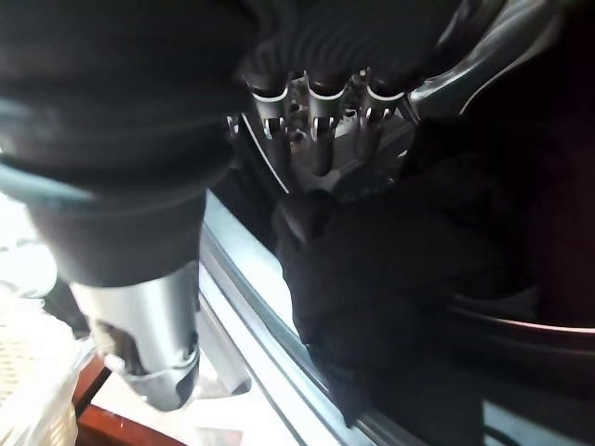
- From the camera, how far is the surface at (541, 372)? Answer in a sentence.
- The photo places the surface at (541, 372) at a depth of 13.4 cm.
- Could you tell me how far apart the surface at (109, 348) and the surface at (541, 372) really are? Answer in a sentence.
- The Euclidean distance from the surface at (109, 348) to the surface at (541, 372) measures 17.7 cm.
- Let me know the depth of the surface at (193, 362). Answer in a sentence.
- The distance from the camera to the surface at (193, 362) is 9.3 cm.
